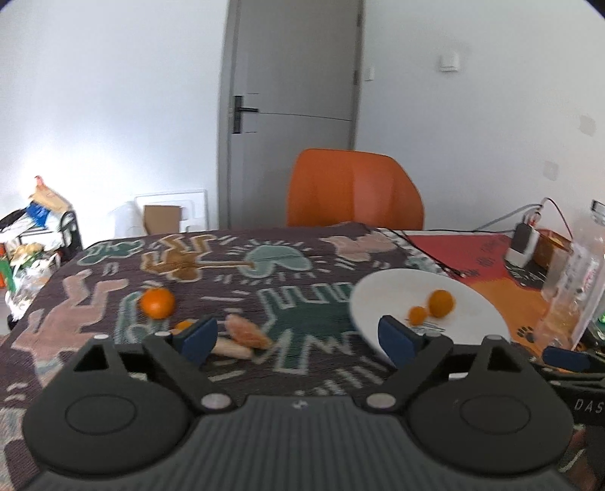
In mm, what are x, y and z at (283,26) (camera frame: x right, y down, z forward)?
(-98, -1388, 1308)

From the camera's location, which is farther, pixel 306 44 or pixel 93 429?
pixel 306 44

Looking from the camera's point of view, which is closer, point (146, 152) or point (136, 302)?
point (136, 302)

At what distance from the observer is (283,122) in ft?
5.236

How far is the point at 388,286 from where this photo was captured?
1.197 feet

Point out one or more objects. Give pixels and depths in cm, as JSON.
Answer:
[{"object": "small orange", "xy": [418, 314], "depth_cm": 31.6}, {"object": "charger", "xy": [524, 244], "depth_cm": 52.1}, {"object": "orange chair", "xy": [354, 189], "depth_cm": 89.1}]

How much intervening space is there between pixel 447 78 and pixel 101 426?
4.415ft

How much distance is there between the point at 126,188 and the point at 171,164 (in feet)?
1.081

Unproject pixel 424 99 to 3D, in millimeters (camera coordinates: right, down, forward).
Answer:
(579, -712, 1078)

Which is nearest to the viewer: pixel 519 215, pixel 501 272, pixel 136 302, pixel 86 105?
pixel 136 302

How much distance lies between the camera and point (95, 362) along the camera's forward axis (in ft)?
0.235

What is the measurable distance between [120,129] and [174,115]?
1.150 ft

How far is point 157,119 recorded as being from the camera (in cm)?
136.5

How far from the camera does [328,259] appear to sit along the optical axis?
473 millimetres

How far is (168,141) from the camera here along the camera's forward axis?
56.85 inches

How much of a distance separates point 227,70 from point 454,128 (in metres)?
1.261

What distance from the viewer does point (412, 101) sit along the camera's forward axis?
115.9 cm

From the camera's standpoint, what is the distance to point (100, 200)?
1.442m
